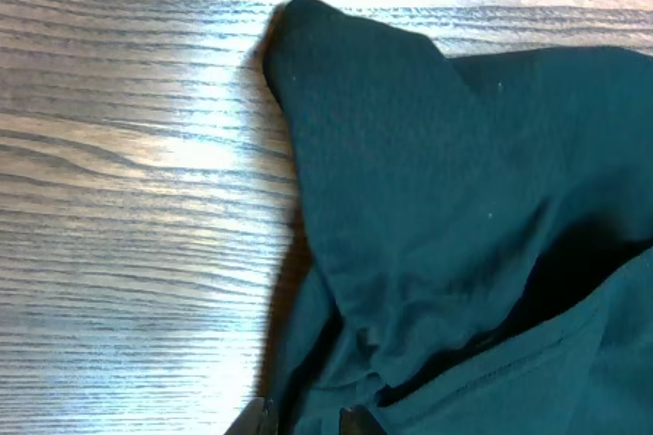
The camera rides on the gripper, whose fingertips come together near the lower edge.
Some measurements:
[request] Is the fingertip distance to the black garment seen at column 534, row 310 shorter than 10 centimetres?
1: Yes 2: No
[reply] 2
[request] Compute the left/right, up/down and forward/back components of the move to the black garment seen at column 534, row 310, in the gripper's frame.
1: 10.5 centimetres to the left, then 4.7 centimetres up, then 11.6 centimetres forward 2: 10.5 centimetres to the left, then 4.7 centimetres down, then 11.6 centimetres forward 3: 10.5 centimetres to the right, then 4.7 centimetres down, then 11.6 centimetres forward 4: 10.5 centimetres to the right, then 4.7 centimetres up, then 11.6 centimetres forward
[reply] 3
